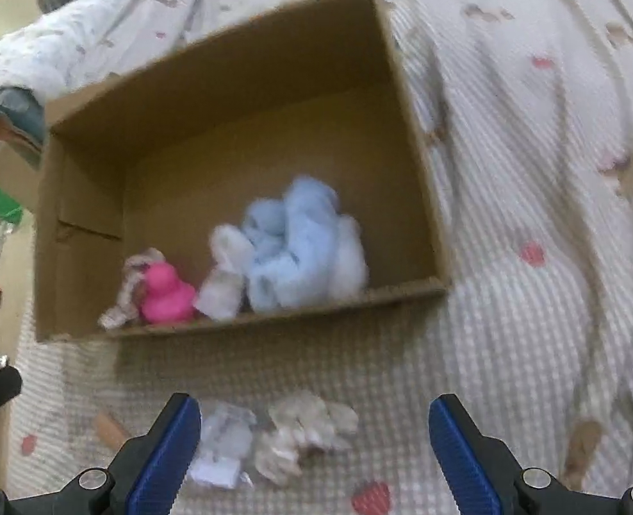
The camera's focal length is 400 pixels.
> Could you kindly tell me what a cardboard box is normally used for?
It is normally used for storing, packing or carrying things.
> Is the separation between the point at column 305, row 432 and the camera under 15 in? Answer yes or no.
yes
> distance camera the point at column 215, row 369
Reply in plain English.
About 10.1 in from the camera.
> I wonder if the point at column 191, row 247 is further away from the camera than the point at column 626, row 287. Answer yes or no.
yes
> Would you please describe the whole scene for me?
A cardboard box rests on a pale checked cloth with small printed designs, and it holds a bright pink toy-like item along with some soft light blue and white items. A bunched cream item and a small clear and white package lie on the cloth outside the box. Two blue and black gripper fingers reach in from the bottom of the view.
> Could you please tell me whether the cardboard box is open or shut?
The cardboard box is open.
